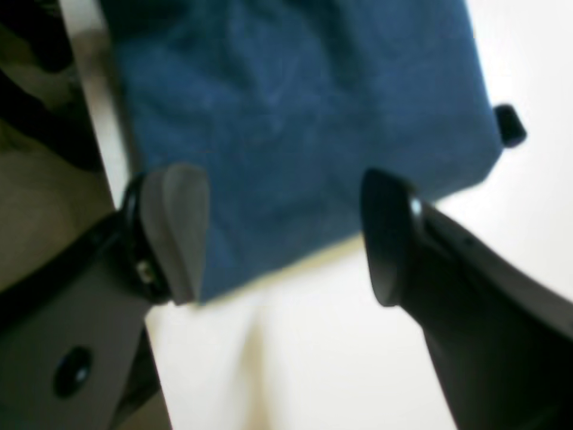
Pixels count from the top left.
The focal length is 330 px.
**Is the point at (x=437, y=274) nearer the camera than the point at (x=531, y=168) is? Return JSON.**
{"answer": true}

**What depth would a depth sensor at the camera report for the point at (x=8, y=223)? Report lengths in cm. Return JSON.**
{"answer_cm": 99}

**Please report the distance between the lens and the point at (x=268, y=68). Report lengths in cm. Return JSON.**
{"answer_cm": 20}

